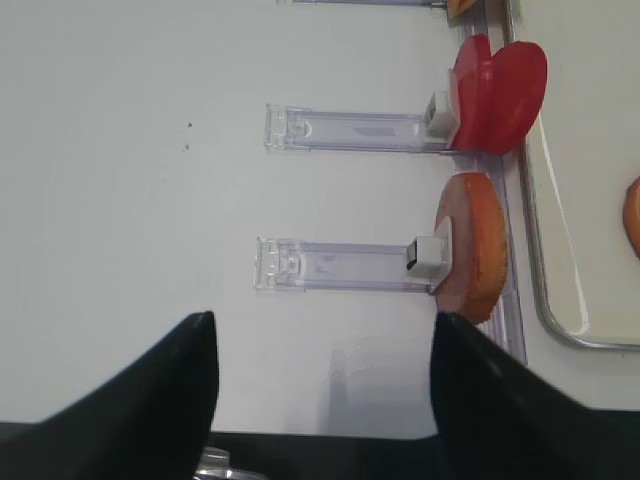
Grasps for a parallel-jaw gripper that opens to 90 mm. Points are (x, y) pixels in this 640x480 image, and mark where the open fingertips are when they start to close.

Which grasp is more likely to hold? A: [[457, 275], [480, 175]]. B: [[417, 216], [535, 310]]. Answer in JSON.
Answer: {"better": "B", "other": "finger_hits_object"}

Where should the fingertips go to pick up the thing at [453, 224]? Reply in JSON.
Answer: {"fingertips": [[425, 214], [525, 293]]}

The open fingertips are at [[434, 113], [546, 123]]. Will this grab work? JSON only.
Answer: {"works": true}

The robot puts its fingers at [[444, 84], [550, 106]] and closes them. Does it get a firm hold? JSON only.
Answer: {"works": true}

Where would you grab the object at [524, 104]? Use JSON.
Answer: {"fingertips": [[445, 70], [548, 117]]}

